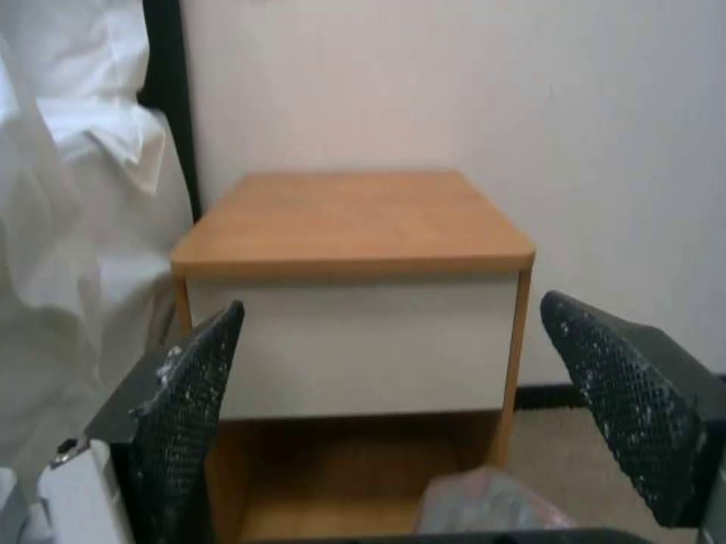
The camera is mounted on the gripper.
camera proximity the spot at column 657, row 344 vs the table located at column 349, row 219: the spot at column 657, row 344
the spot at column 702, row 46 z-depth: 0.659 meters
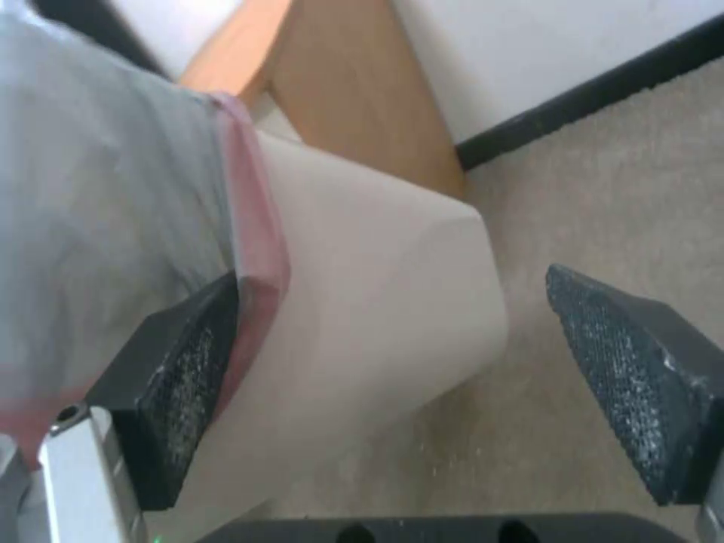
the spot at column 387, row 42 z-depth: 0.565 meters
